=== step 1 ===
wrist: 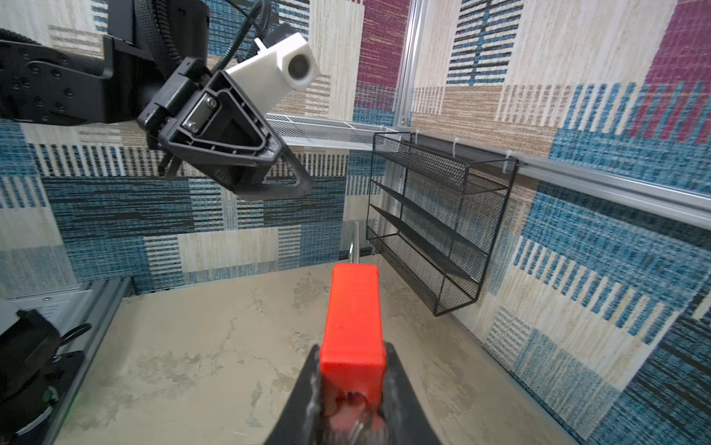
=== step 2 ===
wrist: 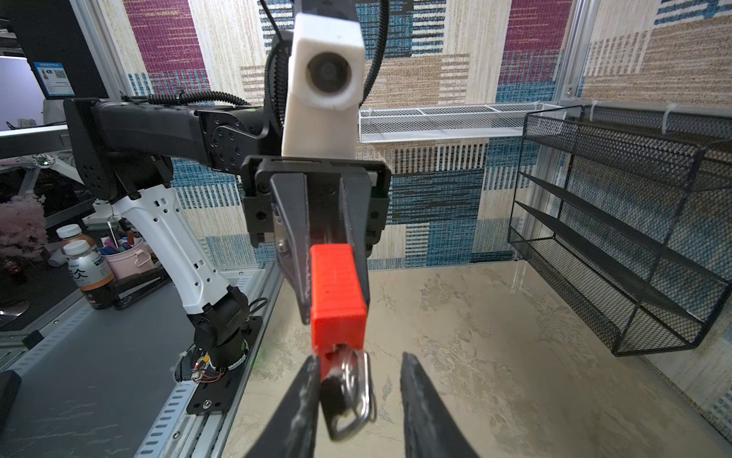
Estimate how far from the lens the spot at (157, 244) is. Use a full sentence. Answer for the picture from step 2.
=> The camera is separated from the spot at (157, 244) by 38.5 cm.
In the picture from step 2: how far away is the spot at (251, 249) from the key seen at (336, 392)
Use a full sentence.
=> The key seen at (336, 392) and the spot at (251, 249) are 76.2 cm apart.
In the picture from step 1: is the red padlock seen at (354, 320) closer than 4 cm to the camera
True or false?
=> False.
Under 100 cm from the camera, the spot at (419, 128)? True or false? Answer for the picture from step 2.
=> True.
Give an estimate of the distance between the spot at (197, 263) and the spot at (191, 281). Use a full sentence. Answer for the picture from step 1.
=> Measured in 3D, the distance from the spot at (197, 263) to the spot at (191, 281) is 5.4 cm.
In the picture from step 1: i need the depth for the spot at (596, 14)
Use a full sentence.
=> Along the camera's viewing axis, the spot at (596, 14) is 36.0 cm out.
